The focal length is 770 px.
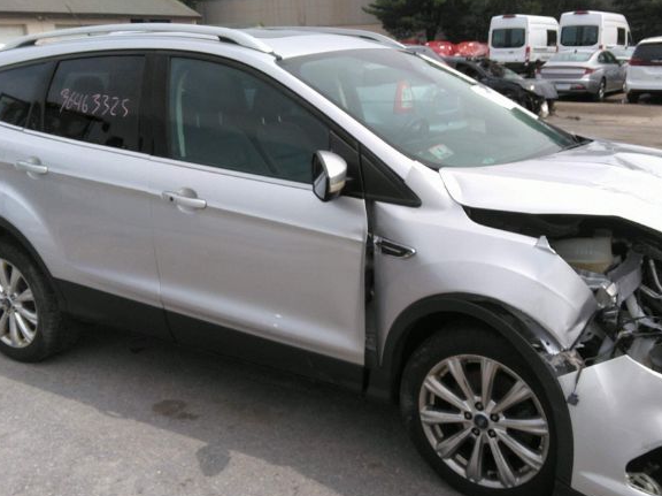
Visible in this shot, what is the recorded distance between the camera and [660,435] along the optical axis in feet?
8.11

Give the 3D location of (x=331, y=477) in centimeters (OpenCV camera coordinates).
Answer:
(0, 102, 336)

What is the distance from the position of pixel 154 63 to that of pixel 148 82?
0.31 ft

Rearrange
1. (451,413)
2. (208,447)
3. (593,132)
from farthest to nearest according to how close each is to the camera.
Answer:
(593,132) > (208,447) > (451,413)

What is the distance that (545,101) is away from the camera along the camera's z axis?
18.5 m

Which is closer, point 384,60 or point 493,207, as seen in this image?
point 493,207

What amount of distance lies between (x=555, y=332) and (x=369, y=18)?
56.2m

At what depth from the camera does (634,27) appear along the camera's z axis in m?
42.2

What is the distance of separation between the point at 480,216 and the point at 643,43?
20.6 metres

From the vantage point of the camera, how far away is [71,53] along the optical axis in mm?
4291

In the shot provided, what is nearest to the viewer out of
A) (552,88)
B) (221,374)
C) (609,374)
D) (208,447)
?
(609,374)

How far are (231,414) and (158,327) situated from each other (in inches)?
23.3

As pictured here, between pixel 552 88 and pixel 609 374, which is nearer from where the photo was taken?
pixel 609 374

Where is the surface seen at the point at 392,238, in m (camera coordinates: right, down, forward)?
(0.25, -0.04, 3.07)

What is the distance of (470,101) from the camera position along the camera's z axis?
4047 millimetres

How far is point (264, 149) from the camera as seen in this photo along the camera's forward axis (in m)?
3.50

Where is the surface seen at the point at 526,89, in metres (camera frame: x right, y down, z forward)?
(4.66, -3.76, 18.12)

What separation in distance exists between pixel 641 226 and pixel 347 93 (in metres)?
1.45

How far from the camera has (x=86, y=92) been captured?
4.19m

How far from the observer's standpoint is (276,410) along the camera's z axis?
157 inches

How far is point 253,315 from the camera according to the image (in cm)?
356

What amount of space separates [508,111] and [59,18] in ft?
131
